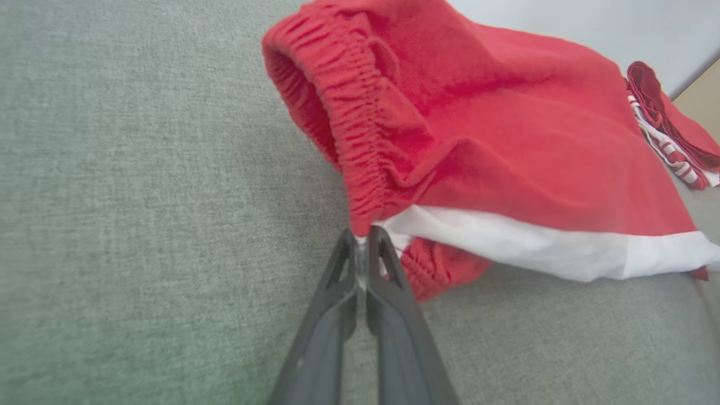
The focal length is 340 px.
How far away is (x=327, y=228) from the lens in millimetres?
140

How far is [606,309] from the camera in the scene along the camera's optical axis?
0.600 feet

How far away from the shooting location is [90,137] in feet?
0.41

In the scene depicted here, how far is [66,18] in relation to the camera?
6.32 inches

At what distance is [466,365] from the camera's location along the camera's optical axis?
13.0 centimetres

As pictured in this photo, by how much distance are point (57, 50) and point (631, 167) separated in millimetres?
298

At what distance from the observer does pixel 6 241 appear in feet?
0.30

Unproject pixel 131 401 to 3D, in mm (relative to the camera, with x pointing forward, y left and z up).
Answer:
(83, 61, -53)

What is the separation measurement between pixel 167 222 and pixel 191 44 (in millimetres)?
115

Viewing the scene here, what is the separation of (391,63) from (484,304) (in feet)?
0.36

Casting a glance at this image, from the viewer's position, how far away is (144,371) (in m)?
0.09

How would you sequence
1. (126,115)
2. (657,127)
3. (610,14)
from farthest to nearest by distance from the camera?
(610,14) → (657,127) → (126,115)

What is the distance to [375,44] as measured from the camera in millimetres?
108

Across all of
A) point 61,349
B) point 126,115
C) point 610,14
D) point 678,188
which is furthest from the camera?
point 610,14

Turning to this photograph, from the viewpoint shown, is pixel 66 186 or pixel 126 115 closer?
pixel 66 186

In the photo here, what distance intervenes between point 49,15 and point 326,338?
0.20 m

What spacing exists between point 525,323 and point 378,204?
0.338 ft

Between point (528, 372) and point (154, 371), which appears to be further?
point (528, 372)

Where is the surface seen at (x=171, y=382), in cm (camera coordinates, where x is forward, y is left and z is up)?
(8.9, 5.3, -5.0)

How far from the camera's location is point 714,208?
1.170 ft

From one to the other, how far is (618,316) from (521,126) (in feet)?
0.41

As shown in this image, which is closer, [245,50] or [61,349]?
[61,349]

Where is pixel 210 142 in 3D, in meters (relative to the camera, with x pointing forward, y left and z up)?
(0.143, 0.063, 0.025)
